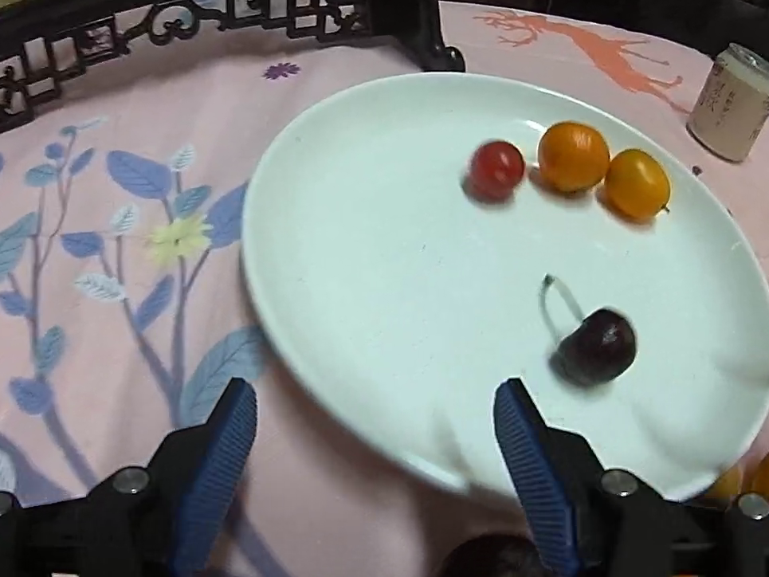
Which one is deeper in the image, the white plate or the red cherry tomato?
The red cherry tomato.

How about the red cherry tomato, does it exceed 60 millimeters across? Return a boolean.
False

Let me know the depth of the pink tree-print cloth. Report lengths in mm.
Roughly 184 millimeters.

